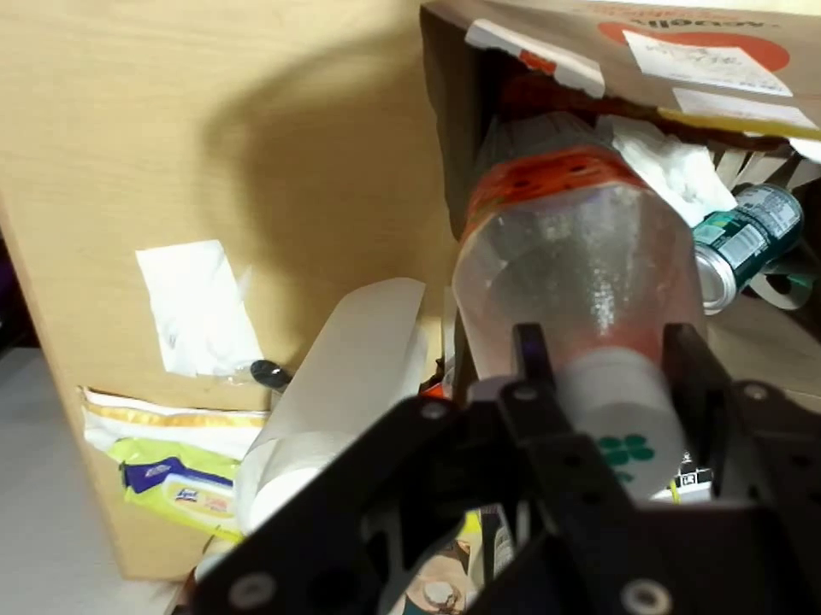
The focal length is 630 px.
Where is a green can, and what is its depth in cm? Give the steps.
Position in the image: (747, 238)
Opposite edges: (714, 212), (763, 267)
Size in the image = √((763 − 714)² + (267 − 212)²) = 74 px
True size ≈ 5.2 cm
Depth = focal length × true size / size in the image = 630 × 5.2 / 74 = 44.3 cm
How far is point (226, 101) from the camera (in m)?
0.623
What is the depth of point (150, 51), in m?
0.604
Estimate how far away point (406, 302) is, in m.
0.678
